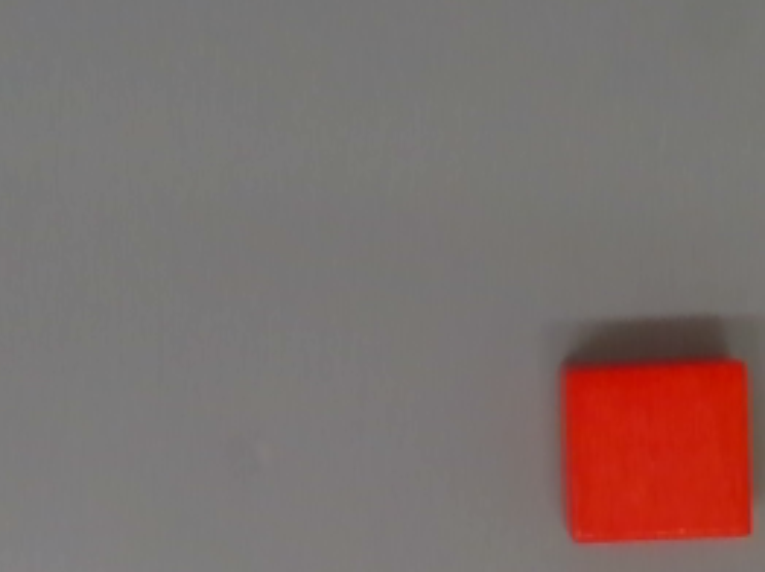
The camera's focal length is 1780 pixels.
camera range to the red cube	447 mm
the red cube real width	45 mm
